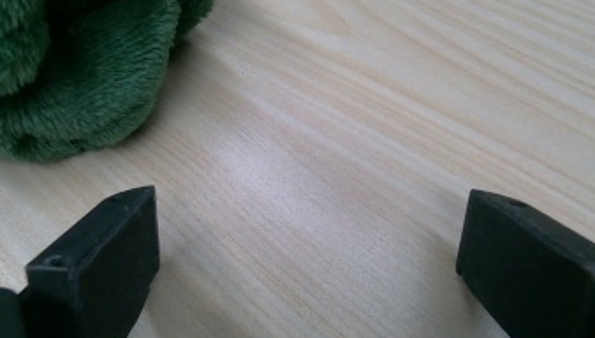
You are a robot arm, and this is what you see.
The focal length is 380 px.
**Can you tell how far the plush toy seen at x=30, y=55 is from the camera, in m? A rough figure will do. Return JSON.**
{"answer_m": 0.09}

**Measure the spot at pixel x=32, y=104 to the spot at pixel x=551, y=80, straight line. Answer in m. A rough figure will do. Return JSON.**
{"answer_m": 0.17}

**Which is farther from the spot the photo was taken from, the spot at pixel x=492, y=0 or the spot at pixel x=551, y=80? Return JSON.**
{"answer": "spot at pixel x=492, y=0"}

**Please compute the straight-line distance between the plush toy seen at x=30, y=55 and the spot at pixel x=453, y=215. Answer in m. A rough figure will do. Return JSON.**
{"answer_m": 0.12}

